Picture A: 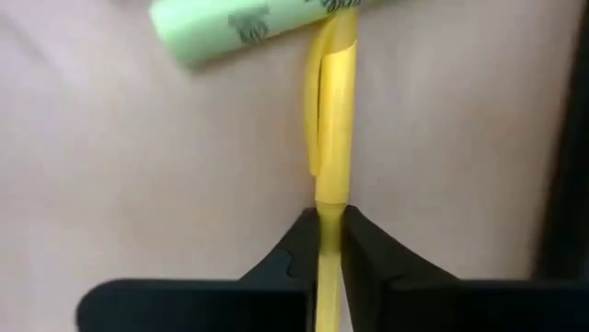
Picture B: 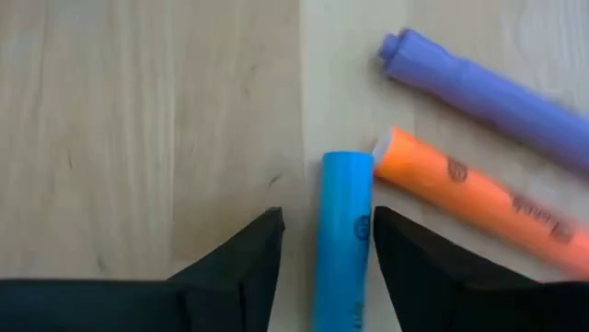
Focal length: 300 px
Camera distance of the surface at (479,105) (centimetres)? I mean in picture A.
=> 10.7
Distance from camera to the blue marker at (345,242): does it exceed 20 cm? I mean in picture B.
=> no
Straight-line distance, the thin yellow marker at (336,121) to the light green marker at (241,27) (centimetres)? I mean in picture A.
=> 4.1
